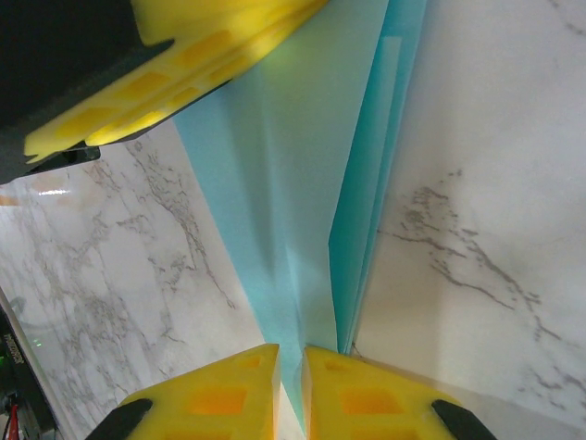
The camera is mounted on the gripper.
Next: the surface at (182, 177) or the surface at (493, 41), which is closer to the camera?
surface at (493, 41)
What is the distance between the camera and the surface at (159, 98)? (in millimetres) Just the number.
70
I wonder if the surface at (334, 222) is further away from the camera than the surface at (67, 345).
nope
